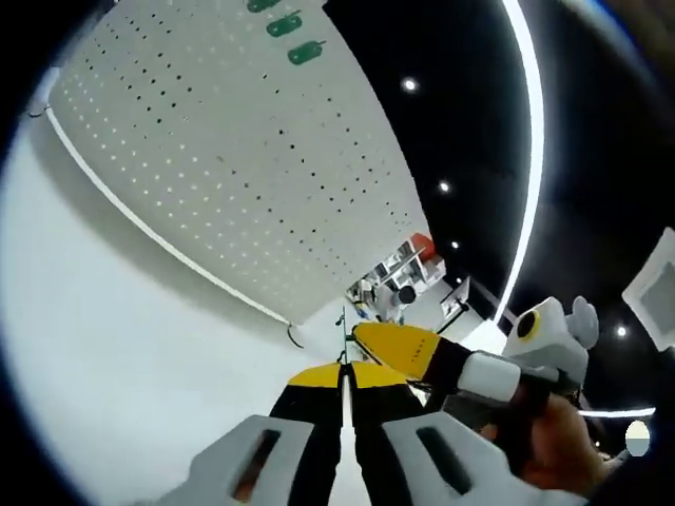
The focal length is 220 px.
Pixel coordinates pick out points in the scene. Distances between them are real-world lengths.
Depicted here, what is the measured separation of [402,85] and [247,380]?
10.638ft

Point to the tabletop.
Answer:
(116, 358)

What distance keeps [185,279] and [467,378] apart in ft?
1.098

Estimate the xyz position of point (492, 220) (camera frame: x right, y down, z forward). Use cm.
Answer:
(234.9, -59.0, 292.6)

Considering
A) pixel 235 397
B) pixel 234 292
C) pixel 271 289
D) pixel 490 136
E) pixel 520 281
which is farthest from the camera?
pixel 520 281

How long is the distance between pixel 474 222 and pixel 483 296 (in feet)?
7.177

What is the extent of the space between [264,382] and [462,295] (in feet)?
6.934

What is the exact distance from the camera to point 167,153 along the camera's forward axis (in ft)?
0.615

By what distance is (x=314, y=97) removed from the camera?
230mm

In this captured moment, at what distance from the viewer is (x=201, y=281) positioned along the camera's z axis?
29.1 cm

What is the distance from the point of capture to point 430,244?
190.69 inches

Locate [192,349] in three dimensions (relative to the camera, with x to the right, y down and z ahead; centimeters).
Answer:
(-16.9, 10.2, 19.3)

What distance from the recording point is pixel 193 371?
0.172m

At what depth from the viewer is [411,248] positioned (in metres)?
3.727

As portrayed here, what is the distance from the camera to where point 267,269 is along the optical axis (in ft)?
1.172

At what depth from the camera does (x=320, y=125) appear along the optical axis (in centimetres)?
25.8

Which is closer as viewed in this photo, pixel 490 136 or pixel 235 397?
pixel 235 397

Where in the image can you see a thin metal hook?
(345,337)

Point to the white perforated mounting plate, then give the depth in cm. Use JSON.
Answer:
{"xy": [232, 158], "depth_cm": 23.5}

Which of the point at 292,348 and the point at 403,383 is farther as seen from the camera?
the point at 292,348
